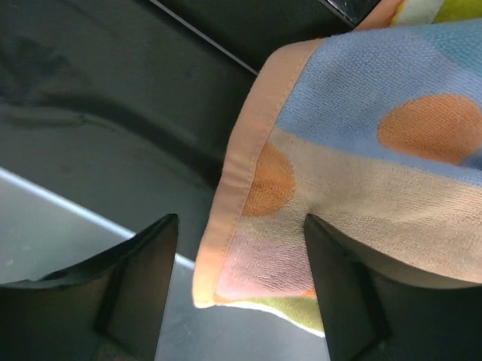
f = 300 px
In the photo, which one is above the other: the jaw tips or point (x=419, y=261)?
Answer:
the jaw tips
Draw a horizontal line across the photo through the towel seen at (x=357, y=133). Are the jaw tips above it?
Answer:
no
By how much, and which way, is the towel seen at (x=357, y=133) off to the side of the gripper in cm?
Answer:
5.1 centimetres right
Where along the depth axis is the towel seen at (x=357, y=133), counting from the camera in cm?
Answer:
12.7 centimetres
